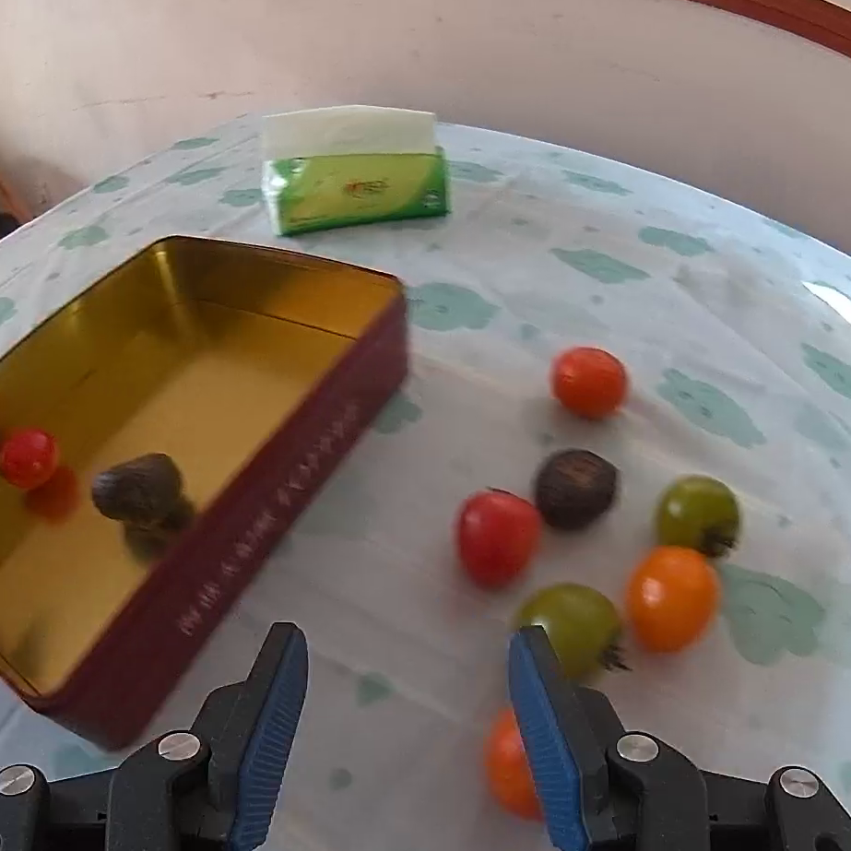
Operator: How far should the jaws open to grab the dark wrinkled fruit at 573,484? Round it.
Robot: approximately 0.03 meters
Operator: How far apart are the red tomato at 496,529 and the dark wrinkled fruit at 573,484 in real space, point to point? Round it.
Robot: approximately 0.04 meters
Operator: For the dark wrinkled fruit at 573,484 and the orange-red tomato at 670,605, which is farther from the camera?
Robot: the dark wrinkled fruit
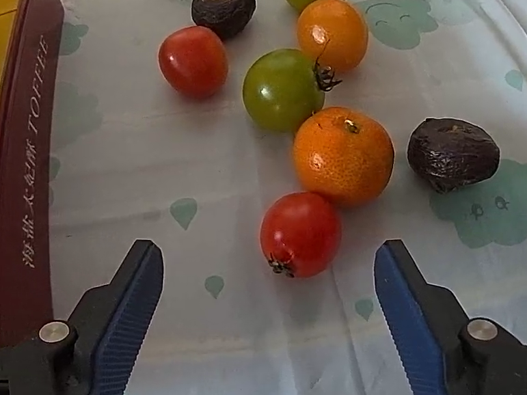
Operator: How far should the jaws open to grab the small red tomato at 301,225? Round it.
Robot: approximately 0.03 meters
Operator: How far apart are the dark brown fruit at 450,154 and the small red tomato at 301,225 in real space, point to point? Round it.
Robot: approximately 0.07 meters
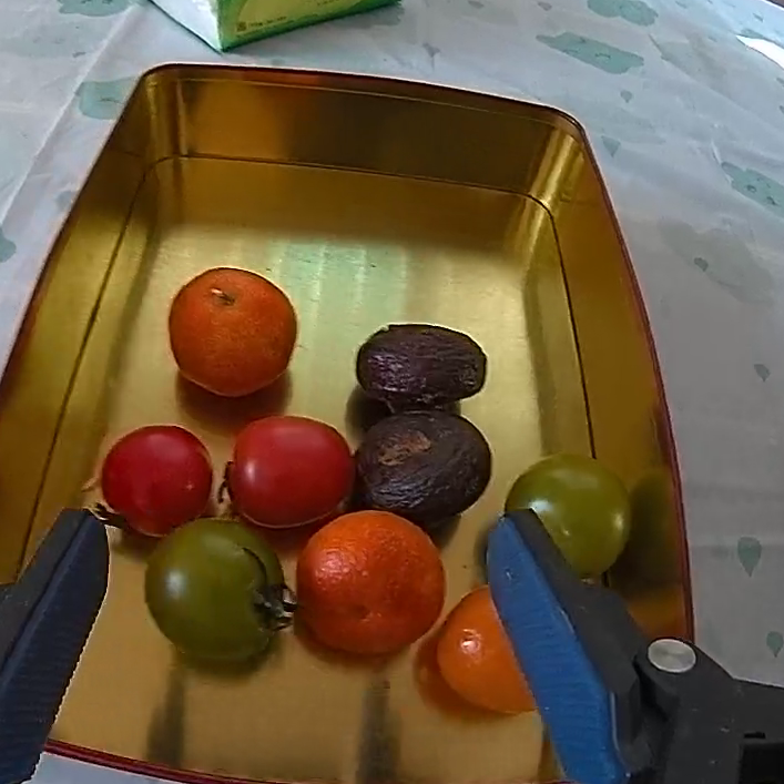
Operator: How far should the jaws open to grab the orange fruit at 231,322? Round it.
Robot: approximately 0.04 meters
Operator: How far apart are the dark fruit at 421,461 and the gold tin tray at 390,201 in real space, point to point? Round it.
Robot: approximately 0.14 meters
